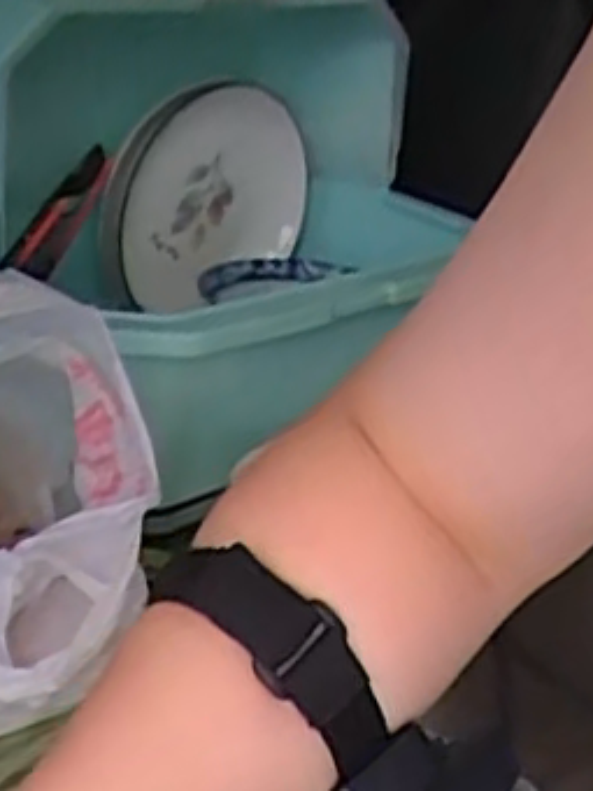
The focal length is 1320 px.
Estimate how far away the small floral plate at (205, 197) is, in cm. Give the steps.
Opposite edges: (204, 88), (203, 305)
Physical size ≈ 18.1 cm
Size in pixels = √((204 - 203)² + (305 - 88)²) = 217 px
Depth = focal length × physical size / size in pixels = 1320 × 18.1 / 217 = 110.1 cm
